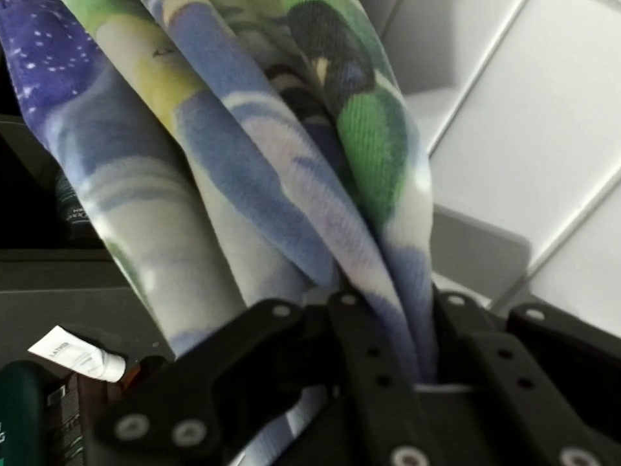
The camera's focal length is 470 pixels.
Check whether the distance from the camera to the point at (439, 224) exceeds 11 centimeters.
yes

What is the depth value of the point at (368, 199)? In cm, please. Round it.
I'd estimate 14 centimeters.

Quick one: depth of the point at (578, 324)? In cm, please. Round it.
The camera is 12 centimeters from the point at (578, 324).

Estimate the depth separation of the point at (44, 276) relative to the point at (299, 395). In cm, please. Round it.
33 centimeters, approximately.

What distance is there between the point at (216, 413) and the point at (44, 276)? In cm, please. Round it.
About 44 centimeters apart.

The point at (439, 224) and the point at (368, 199): distance? In cm, please. Round it.
They're about 10 centimeters apart.

Is the point at (471, 410) less than 20 centimeters away from where the picture was taken?
yes

The point at (216, 413) is how far from the camera? In cm, please. Round it.
Estimated at 9 centimeters.

